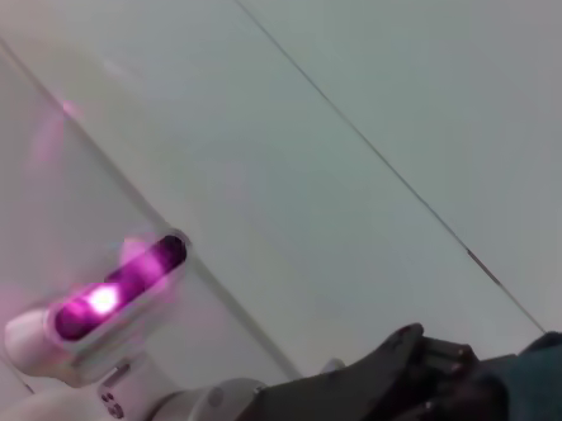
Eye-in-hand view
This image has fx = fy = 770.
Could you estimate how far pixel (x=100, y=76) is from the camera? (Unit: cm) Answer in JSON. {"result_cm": 113.5}
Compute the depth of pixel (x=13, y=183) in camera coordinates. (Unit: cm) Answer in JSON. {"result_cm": 144.1}
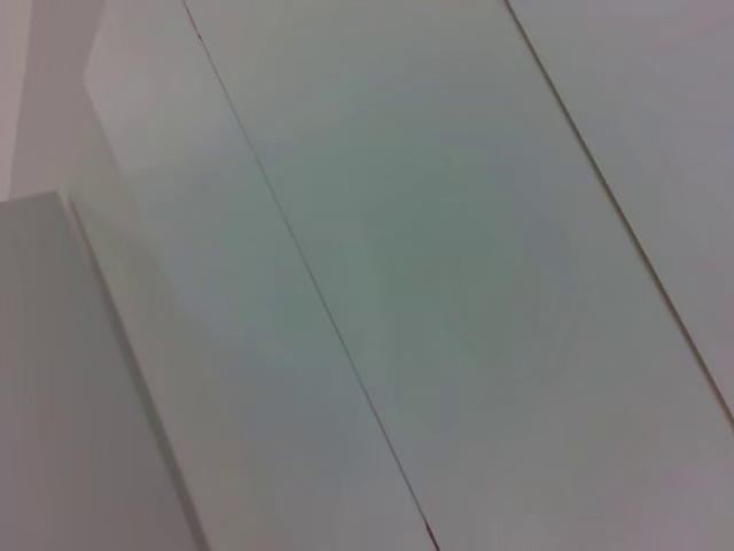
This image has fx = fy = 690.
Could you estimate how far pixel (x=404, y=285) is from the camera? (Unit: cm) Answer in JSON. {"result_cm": 64.6}
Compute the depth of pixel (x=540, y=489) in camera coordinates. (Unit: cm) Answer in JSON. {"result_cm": 57.7}
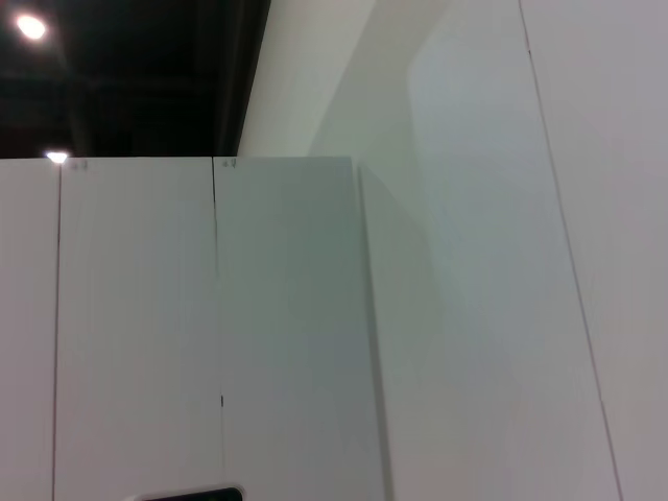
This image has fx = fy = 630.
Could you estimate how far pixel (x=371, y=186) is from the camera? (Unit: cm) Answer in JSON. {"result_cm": 147.8}
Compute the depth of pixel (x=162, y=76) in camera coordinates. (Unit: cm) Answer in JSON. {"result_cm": 448.4}
